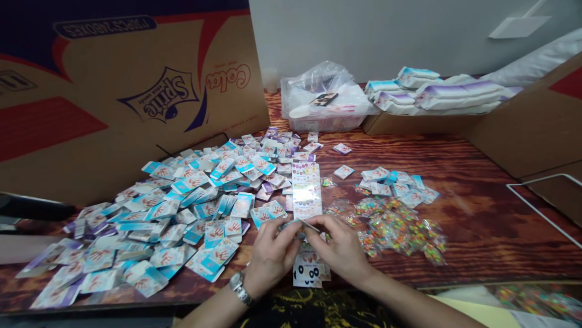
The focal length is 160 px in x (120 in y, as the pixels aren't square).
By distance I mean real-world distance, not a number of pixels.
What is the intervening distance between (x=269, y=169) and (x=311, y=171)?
13.6 centimetres

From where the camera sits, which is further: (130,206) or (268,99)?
(268,99)

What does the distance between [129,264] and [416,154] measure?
0.959m

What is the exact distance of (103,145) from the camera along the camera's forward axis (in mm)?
562

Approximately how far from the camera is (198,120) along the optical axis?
1.459ft

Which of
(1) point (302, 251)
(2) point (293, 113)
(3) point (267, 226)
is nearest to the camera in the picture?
(3) point (267, 226)

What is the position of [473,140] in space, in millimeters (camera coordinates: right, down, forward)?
(725, -123, 654)

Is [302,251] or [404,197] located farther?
[404,197]

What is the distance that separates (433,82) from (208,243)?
3.258ft

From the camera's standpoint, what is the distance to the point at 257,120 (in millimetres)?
628

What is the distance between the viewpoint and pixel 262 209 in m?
0.430

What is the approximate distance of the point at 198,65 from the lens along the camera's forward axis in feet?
1.138

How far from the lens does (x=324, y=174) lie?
0.535 m

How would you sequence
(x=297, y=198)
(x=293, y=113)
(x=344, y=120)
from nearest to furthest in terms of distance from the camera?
(x=297, y=198)
(x=293, y=113)
(x=344, y=120)

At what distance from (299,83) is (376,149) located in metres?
0.521

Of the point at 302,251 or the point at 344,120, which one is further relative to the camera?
the point at 344,120

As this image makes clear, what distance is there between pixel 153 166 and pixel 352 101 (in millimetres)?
708

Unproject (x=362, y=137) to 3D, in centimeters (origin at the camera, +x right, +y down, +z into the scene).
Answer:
(30.1, -15.0, 66.9)

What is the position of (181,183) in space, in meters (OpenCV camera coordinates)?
(-0.272, 0.065, 0.372)

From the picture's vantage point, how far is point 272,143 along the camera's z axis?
0.529m

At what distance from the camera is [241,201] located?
419mm

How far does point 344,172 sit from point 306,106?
1.015ft

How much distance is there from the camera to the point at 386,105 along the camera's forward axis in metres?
0.547
